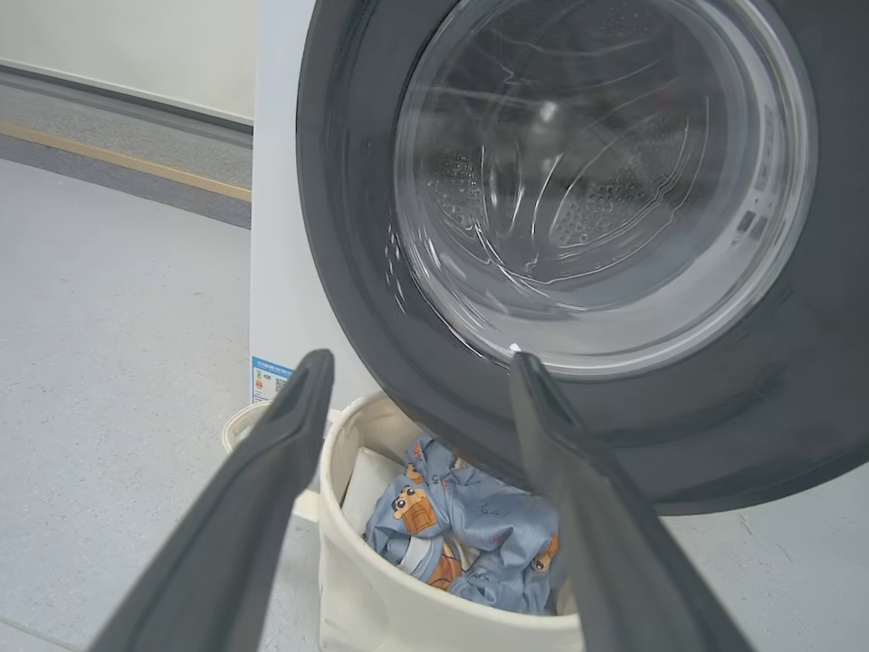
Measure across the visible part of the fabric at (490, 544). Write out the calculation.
Actual size ≈ 19.3 cm
Edges: (387, 487), (559, 583)
Apparent size = sqrt((559 - 387)^2 + (583 - 487)^2) = 197 px
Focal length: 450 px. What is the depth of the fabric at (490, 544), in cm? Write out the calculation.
Depth = focal length * actual size / apparent size = 450 * 19.3 / 197 = 44.1 cm
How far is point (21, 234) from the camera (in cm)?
99.9
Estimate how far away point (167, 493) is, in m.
0.578
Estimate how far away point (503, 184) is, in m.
0.448
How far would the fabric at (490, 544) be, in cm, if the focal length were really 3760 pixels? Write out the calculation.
Depth = focal length * actual size / apparent size = 3760 * 19.3 / 197 = 368.4 cm
